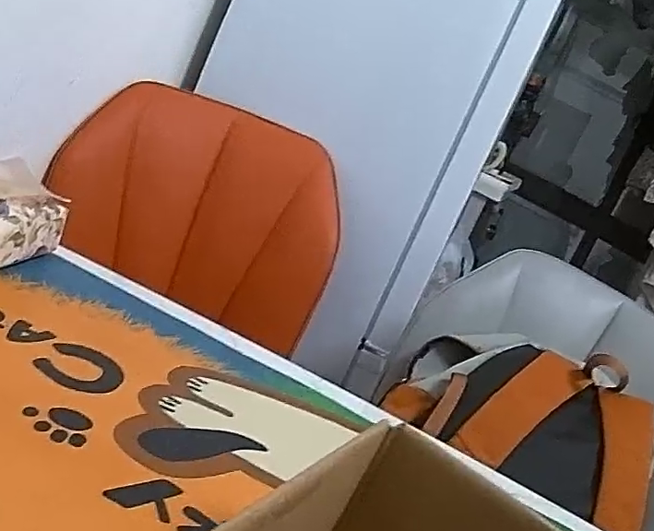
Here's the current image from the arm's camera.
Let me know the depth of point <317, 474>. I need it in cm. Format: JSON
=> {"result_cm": 26.4}
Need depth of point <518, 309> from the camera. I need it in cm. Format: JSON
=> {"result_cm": 96.5}
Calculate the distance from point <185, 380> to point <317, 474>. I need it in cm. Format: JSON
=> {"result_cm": 27.1}
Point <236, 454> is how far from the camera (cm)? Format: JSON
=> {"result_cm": 44.3}
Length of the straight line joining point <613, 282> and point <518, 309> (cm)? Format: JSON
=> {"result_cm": 246.1}
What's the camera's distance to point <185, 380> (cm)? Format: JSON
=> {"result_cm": 51.4}
